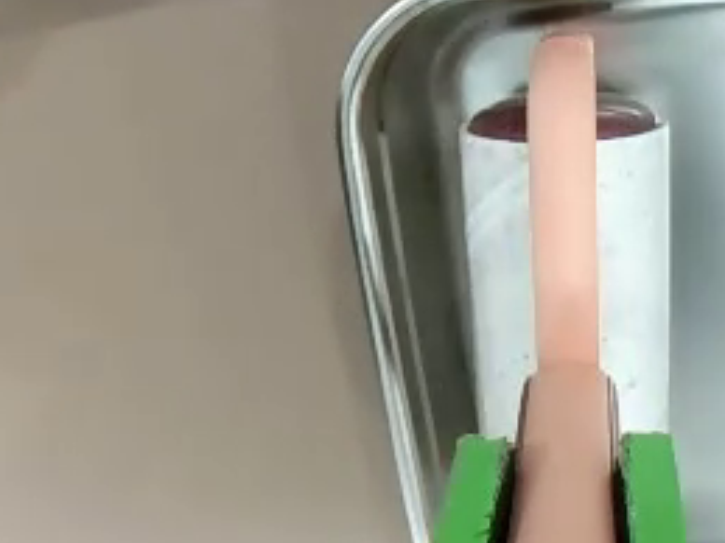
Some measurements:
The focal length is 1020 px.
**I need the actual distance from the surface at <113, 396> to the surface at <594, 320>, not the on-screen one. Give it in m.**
~0.177 meters

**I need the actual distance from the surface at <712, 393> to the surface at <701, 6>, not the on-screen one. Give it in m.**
~0.100 meters

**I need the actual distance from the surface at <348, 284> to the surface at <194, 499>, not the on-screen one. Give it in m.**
~0.088 meters

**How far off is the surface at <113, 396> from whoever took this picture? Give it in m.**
Maybe 0.296 meters.

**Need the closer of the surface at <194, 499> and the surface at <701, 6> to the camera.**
The surface at <701, 6> is closer to the camera.

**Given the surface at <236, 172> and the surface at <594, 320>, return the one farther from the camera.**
The surface at <236, 172> is deeper.

